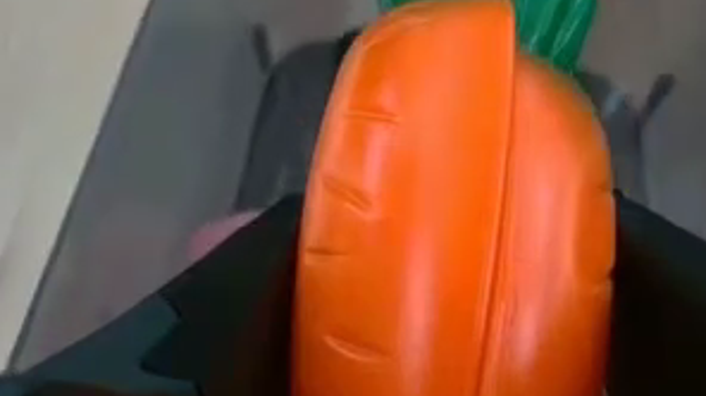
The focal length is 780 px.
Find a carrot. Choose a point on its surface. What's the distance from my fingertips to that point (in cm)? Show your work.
Where the fingertips would meet: at (442, 226), depth: about 11.0 cm
Carrot: at (454, 237), depth: about 7.9 cm
Ahead = object depth - fingertip depth = 7.9 - 11.0 = -3.1 cm
Right of the fingertips: about -0.2 cm
Down from the fingertips: about -0.4 cm
Straight-line distance = sqrt(ahead^2 + right^2 + down^2) = sqrt((-3.1)^2 + (-0.2)^2 + (-0.4)^2) = 3.1 cm
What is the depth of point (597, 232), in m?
0.084
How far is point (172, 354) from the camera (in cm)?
6.2
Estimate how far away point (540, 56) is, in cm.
10.3
